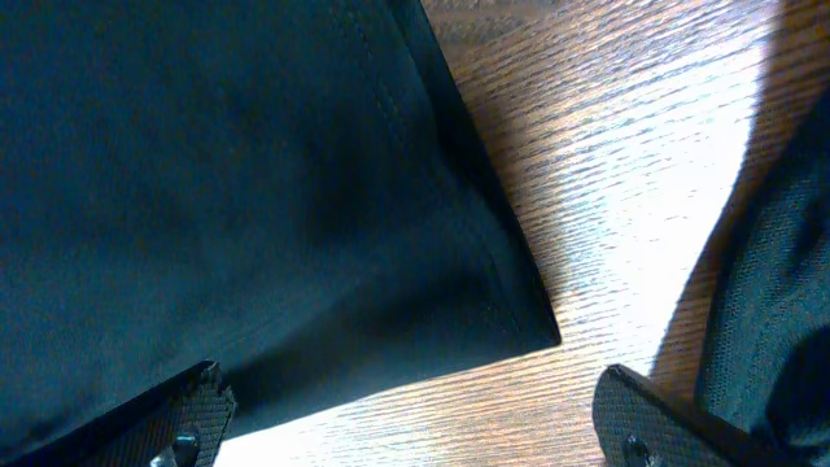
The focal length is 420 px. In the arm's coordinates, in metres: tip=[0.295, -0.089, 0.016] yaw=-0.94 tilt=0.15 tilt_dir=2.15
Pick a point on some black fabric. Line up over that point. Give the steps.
Black fabric: pixel (257, 221)
Spot straight below the gripper: (424, 323)
Offset right in the image ≈ -0.046 m
Offset up in the image ≈ 0.027 m
Image right, in the arm's axes = (cos(yaw), sin(yaw)) = (cos(-0.94), sin(-0.94)) = (0.590, -0.808)
Image up, in the arm's axes = (-sin(yaw), cos(yaw)) = (0.808, 0.590)
Move = offset right × image right + offset up × image up = -0.046 × (0.590, -0.808) + 0.027 × (0.808, 0.590) = (-0.005, 0.053) m
Goal = tip + move = (0.295, -0.089) + (-0.005, 0.053) = (0.290, -0.036) m
Distance to move = √((-0.005)² + 0.053²) = 0.053 m
Lined up already (within 0.02 m)? 0.053 ≥ 0.02, so no
